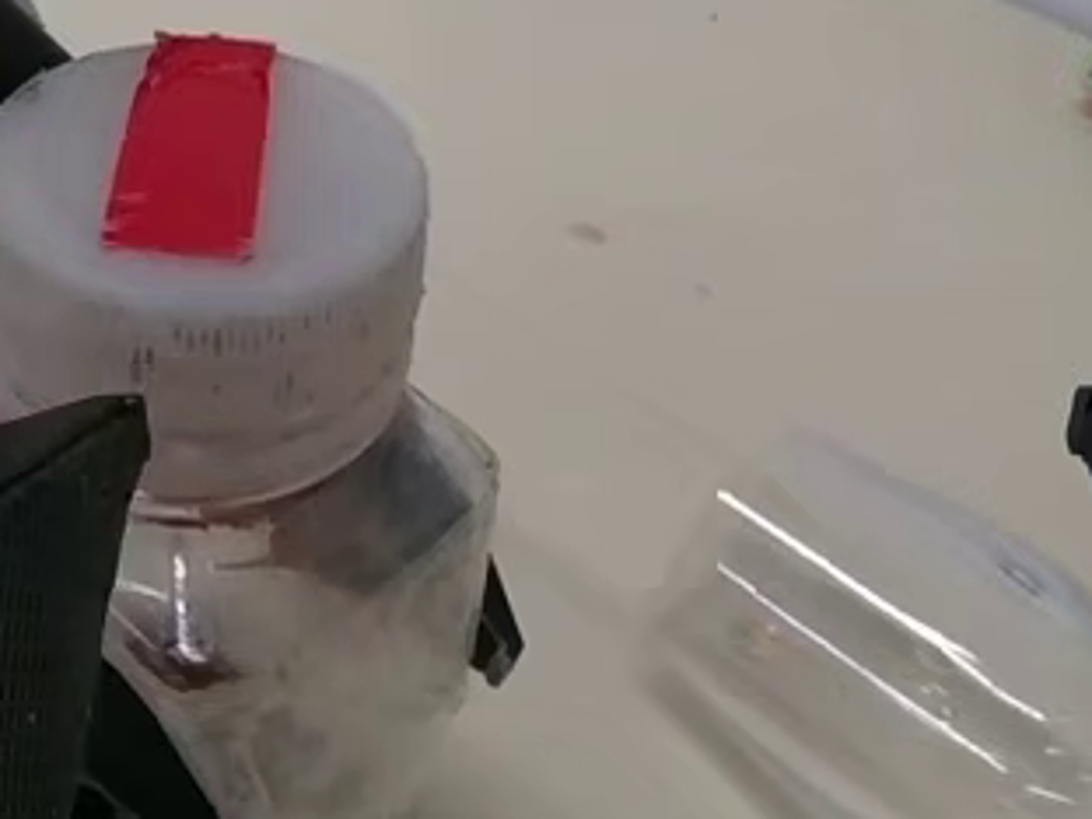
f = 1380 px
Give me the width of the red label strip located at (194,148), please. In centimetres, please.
1.2 centimetres
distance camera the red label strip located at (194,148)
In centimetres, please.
12.3 centimetres
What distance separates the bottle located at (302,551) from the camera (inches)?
5.2 inches
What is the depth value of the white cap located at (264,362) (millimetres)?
118 millimetres
